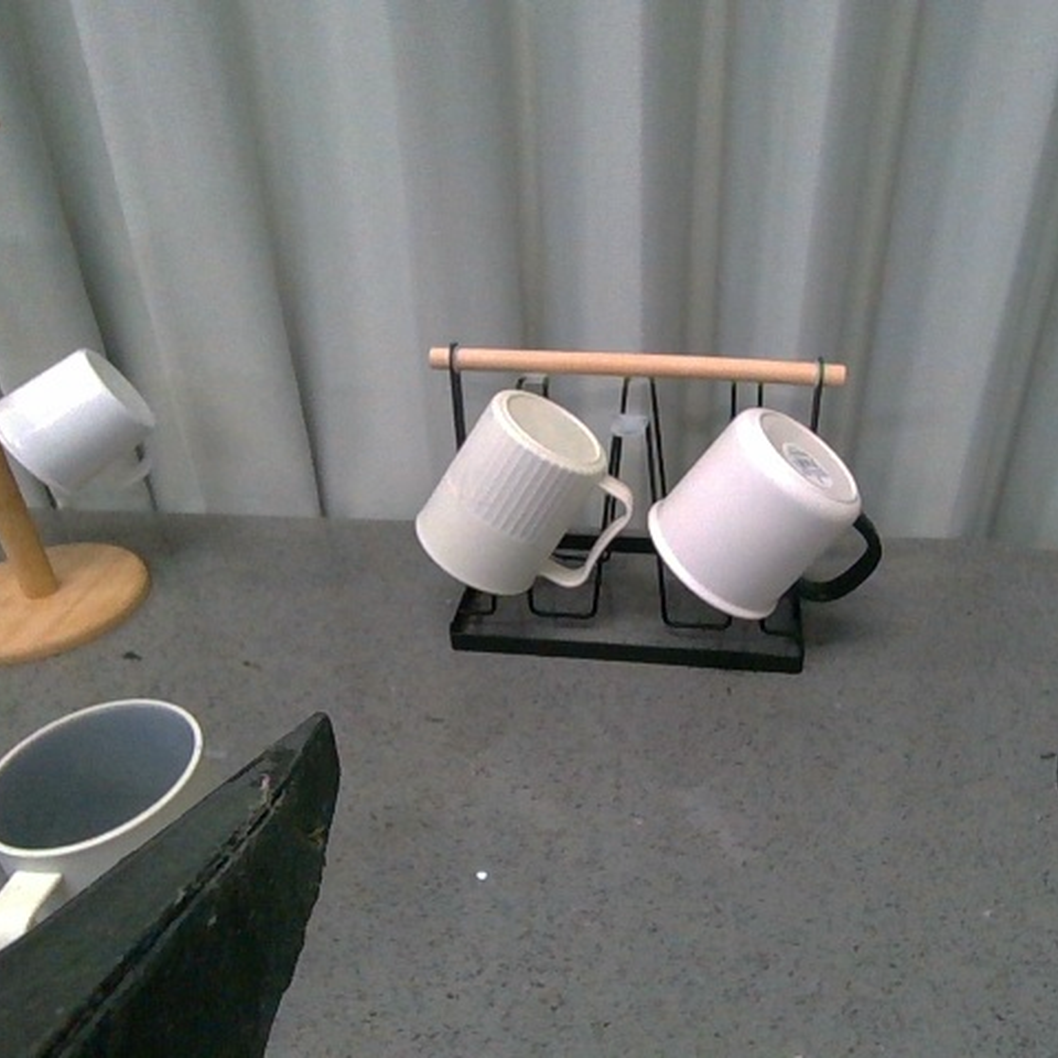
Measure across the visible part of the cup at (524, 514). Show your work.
Physical size: about 11.6 cm
Endpoints: (477, 587), (583, 424)
Size in pixels = sqrt((583 - 477)^2 + (587 - 424)^2) = 194 px
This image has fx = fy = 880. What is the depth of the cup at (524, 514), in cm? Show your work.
Depth = focal length * physical size / size in pixels = 880 * 11.6 / 194 = 52.6 cm
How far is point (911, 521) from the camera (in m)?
0.709
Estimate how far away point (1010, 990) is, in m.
0.368
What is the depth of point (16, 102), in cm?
56.7
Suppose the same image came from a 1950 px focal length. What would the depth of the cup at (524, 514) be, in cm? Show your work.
Depth = focal length * physical size / size in pixels = 1950 * 11.6 / 194 = 116.6 cm
